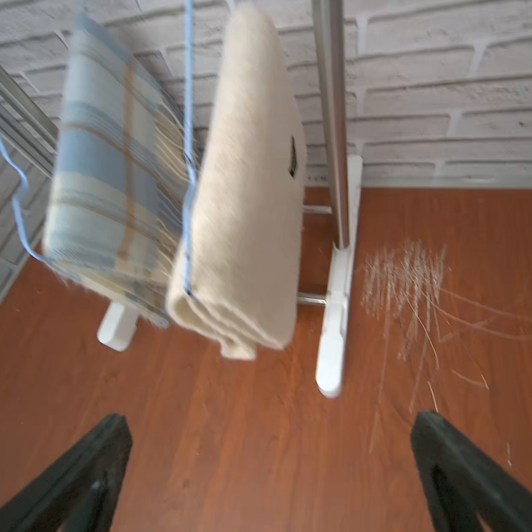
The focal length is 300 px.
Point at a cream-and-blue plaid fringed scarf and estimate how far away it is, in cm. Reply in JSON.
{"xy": [112, 229], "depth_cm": 33.8}
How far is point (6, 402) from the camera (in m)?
0.535
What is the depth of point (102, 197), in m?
0.337
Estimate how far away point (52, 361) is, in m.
0.555
